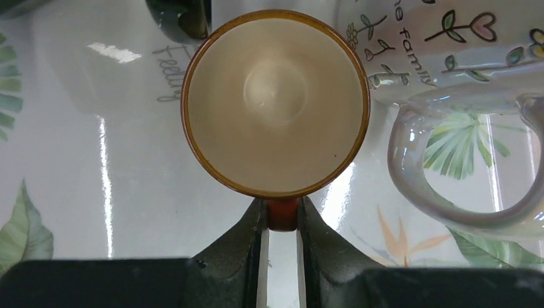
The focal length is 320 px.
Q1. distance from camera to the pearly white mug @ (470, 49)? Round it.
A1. 3 inches

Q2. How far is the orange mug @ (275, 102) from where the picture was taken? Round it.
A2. 5 inches

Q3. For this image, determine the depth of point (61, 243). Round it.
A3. 7 inches

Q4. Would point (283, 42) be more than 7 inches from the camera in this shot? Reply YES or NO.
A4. NO

